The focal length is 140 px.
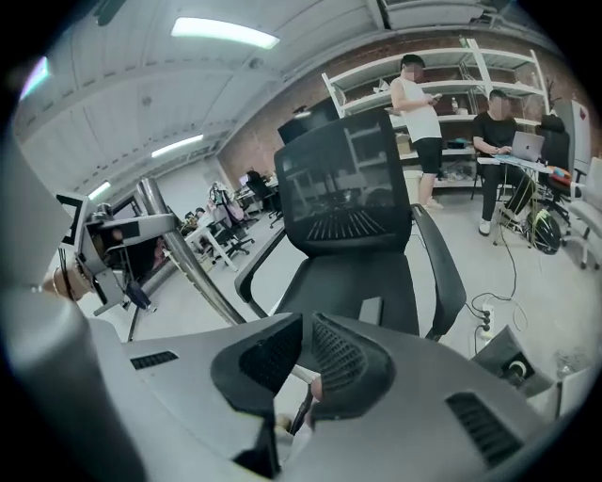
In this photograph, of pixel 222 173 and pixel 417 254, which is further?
pixel 222 173

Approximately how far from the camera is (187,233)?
1587mm

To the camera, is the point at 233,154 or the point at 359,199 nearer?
the point at 359,199

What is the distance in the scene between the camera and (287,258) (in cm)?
182.4

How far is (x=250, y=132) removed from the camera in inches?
125.88

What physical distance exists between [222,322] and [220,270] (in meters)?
1.208

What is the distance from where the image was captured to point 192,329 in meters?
1.366

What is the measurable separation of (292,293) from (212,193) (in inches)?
91.12

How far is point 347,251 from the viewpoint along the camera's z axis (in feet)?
2.046

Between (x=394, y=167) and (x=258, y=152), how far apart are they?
4215 millimetres

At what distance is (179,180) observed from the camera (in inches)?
145.68

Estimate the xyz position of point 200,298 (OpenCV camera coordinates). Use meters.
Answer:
(-1.604, 0.832, 1.843)

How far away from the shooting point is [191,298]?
1.951 meters

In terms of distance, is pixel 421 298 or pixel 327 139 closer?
pixel 327 139

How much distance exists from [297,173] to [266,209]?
7.481ft

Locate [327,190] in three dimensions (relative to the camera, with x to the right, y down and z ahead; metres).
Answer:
(0.089, -0.211, 0.530)

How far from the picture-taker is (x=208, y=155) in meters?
4.252
